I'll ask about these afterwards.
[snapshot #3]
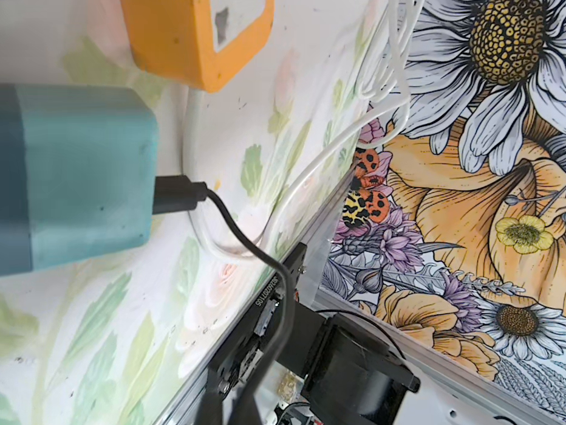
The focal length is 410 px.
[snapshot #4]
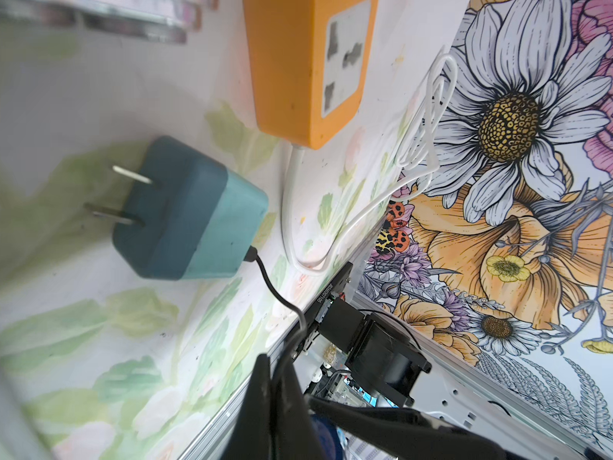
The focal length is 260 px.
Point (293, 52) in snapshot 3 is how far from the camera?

around 0.264m

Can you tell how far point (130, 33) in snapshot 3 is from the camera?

around 0.129m

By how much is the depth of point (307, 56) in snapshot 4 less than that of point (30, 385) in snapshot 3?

0.070m

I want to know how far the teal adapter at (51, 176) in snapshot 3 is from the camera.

around 0.091m

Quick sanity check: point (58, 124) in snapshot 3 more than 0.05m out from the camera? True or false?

true

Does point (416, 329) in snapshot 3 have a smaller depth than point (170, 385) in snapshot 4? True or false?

false

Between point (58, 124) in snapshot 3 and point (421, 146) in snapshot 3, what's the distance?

around 0.602m

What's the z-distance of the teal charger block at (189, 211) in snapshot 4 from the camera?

around 0.080m

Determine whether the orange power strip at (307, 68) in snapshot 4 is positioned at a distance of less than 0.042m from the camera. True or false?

false

